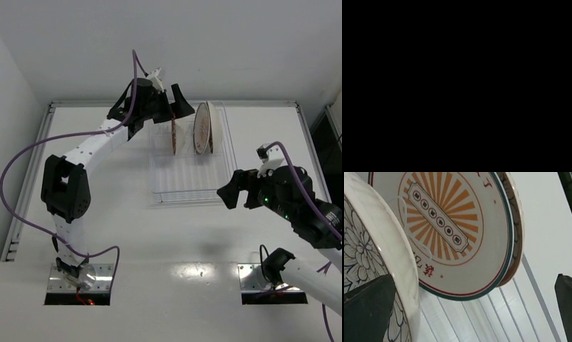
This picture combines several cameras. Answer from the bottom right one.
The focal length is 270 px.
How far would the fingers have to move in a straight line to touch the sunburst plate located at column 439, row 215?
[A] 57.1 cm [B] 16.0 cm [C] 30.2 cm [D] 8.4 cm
[B] 16.0 cm
